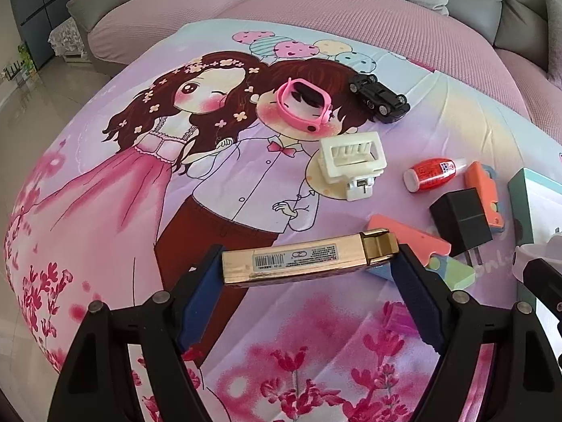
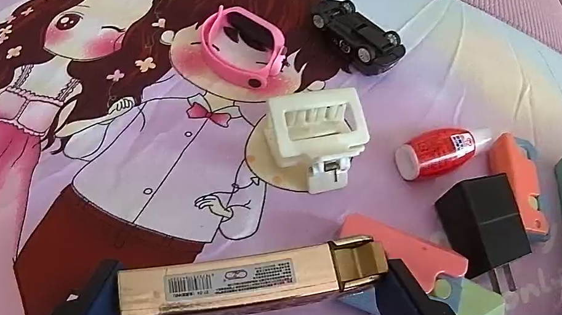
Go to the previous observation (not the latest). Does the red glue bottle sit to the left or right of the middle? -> right
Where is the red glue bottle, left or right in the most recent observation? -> right
